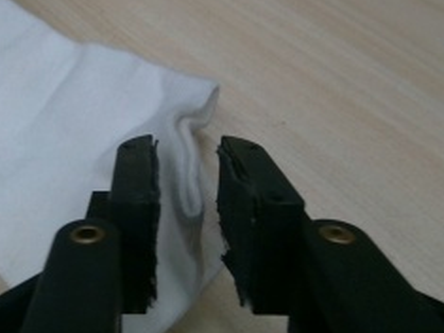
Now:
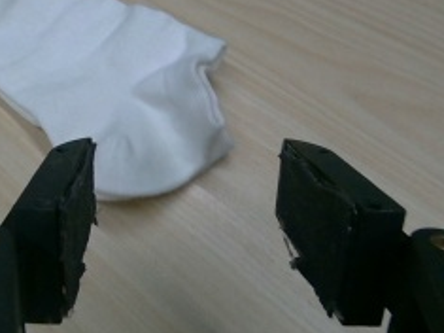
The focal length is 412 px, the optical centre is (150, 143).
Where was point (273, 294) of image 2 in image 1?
hidden
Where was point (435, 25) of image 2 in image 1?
out of view
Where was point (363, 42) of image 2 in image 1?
out of view
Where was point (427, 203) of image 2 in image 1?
out of view
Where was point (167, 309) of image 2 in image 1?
hidden
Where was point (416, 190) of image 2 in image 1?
out of view
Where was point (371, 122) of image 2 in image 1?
out of view
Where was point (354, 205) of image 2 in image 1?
on the gripper
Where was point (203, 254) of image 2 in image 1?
hidden
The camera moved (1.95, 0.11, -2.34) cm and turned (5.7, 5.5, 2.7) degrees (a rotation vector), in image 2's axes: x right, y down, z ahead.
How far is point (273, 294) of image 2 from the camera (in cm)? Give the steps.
Same point in image 1: hidden, so can't triangulate
Depth by eye ~ 14.7 cm
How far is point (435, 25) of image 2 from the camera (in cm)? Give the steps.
Same point in image 1: out of view, so can't triangulate
Depth by eye ~ 22.6 cm
